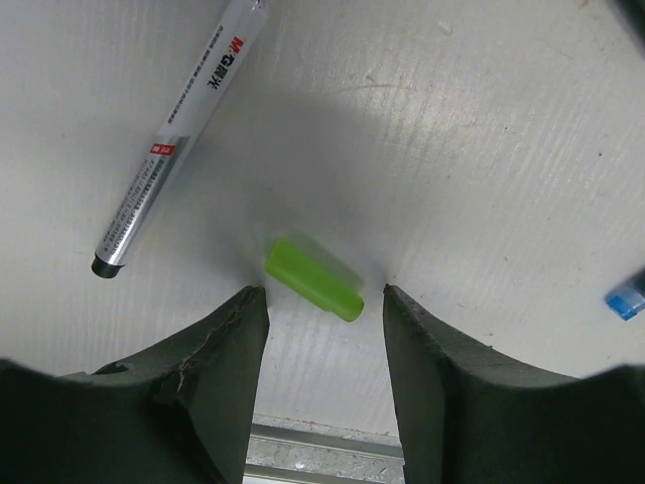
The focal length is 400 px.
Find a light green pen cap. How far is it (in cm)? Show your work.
Position in the image: (287, 262)
Edge pixels: (271, 252), (360, 314)
Span in the image = sqrt((360 - 271)^2 + (314 - 252)^2) = 108 px
Actual span ≈ 4.1 cm
Depth = focal length * actual span / span in the image = 400 * 4.1 / 108 = 15.2 cm
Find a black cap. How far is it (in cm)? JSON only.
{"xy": [104, 269], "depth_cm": 13.2}
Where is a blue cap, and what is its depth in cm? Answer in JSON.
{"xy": [626, 301], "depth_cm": 15.6}
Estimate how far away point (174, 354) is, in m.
0.082
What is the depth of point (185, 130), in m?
0.117
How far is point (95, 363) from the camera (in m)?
0.161
